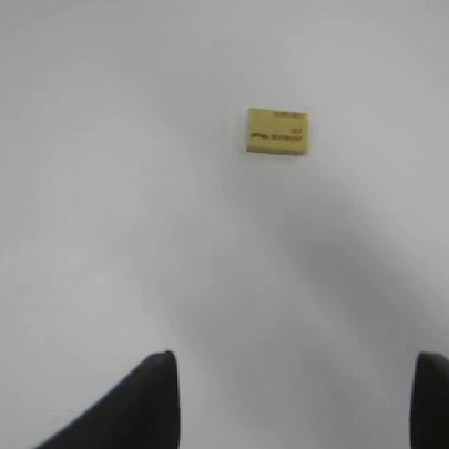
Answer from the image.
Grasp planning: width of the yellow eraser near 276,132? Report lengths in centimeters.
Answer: Roughly 2.2 centimeters
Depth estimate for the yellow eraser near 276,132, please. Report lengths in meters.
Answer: Roughly 0.289 meters
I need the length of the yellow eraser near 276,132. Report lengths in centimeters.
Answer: Roughly 3.1 centimeters
